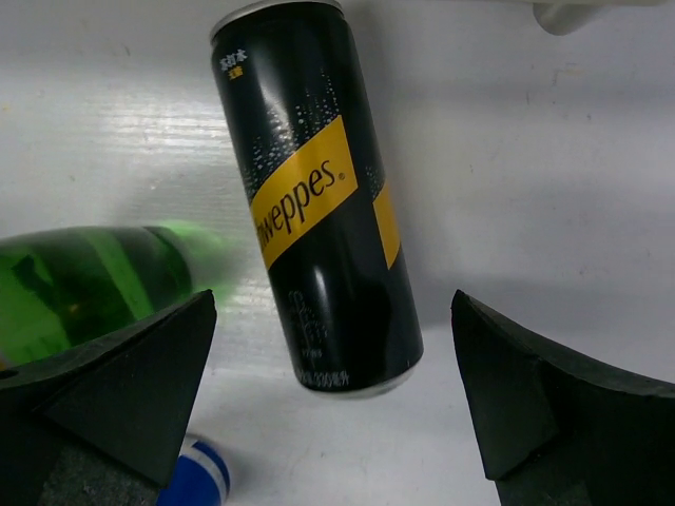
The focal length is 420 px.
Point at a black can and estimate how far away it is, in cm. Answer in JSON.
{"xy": [287, 71], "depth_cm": 13.6}
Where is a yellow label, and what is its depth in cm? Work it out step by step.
Location: (314, 179)
Endpoints: (280, 165), (325, 216)
Size in the image = √((325 − 280)² + (216 − 165)²) = 68 px
Real size ≈ 2.3 cm
Distance = focal length × real size / size in the image = 420 × 2.3 / 68 = 14.2 cm
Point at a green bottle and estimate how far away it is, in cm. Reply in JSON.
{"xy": [76, 285], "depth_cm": 13.7}
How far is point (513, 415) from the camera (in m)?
0.093
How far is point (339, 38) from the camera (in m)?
0.143
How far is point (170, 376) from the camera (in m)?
0.113
